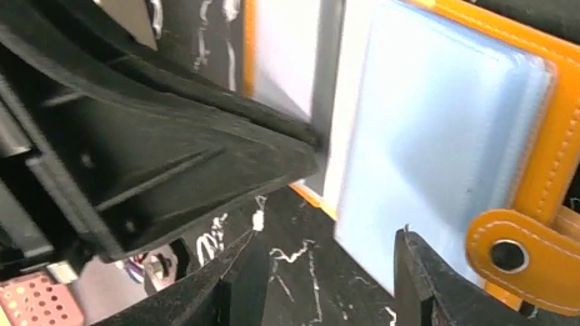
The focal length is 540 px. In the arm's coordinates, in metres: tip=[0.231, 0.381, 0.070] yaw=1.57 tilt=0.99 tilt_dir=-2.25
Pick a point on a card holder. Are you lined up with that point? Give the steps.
Card holder: at (455, 119)
Going straight down, the gripper lands at: (419, 208)
Gap right in the image ≈ 0.013 m
Gap up in the image ≈ 0.031 m
Image right, in the arm's axes = (cos(yaw), sin(yaw)) = (cos(1.57), sin(1.57)) = (0.001, 1.000)
Image up, in the arm's axes = (-sin(yaw), cos(yaw)) = (-1.000, 0.001)
Move = gap right × image right + gap up × image up = 0.013 × (0.001, 1.000) + 0.031 × (-1.000, 0.001) = (-0.031, 0.013) m
Target = tip + move = (0.231, 0.381) + (-0.031, 0.013) = (0.200, 0.394) m
Length of the move = √((-0.031)² + 0.013²) = 0.034 m
Lined up (within 0.02 m)? 0.034 ≥ 0.02, so no
